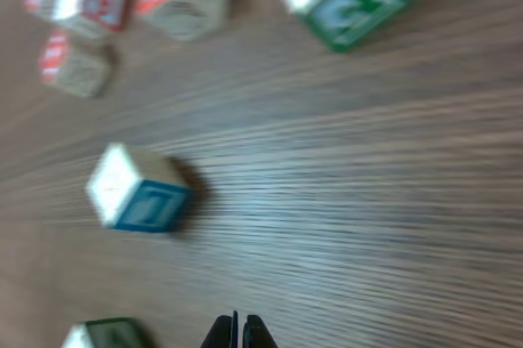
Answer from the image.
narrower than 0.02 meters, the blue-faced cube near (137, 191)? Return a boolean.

false

